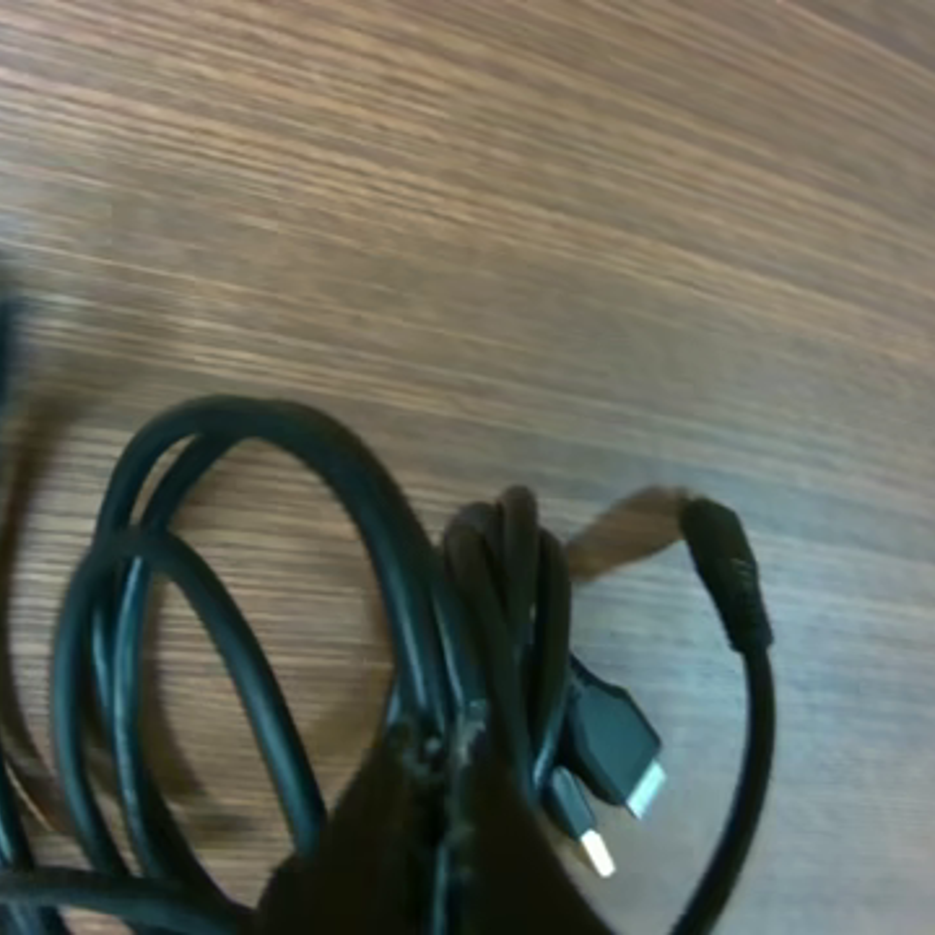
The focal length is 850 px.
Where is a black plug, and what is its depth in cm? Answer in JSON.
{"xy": [609, 744], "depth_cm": 19.7}
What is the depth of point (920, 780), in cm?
24.5
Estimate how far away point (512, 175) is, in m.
0.19
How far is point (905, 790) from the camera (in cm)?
24.3
